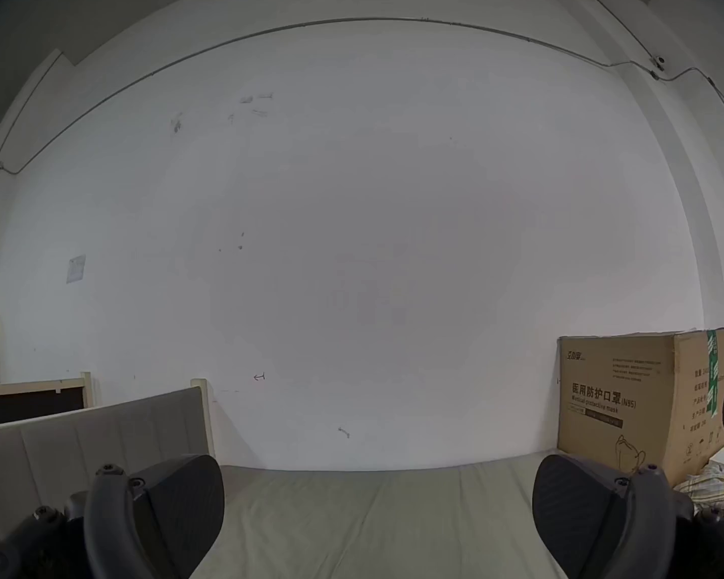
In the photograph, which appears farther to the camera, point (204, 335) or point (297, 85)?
point (297, 85)

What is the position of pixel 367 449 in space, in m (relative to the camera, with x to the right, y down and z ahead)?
(0.017, 0.614, 0.991)

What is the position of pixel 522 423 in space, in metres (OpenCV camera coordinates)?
(0.665, 0.542, 0.970)

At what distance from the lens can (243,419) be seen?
1.038 metres

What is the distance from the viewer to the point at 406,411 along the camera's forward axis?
39.85 inches

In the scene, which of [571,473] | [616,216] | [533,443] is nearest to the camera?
[571,473]

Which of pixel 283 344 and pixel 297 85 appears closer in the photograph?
pixel 283 344

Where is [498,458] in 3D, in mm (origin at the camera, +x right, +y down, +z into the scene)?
(559, 682, 947)

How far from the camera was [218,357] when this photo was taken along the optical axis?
42.98 inches

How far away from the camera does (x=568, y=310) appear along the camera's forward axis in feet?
3.403

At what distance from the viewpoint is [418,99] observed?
1.267m

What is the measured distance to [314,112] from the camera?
1.286m

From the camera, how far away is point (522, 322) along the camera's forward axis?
104.9 cm

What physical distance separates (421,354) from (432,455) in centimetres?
41.1

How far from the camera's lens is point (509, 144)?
1189mm

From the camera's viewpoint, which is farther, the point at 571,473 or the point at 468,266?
the point at 468,266

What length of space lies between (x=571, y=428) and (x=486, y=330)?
1.843ft

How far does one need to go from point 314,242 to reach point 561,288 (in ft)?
3.524

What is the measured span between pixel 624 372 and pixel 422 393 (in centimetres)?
73.5

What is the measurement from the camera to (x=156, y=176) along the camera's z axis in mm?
1294

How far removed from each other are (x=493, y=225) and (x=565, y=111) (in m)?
0.992

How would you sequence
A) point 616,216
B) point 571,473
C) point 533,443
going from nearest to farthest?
point 571,473
point 533,443
point 616,216

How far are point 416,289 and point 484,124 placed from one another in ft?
3.079
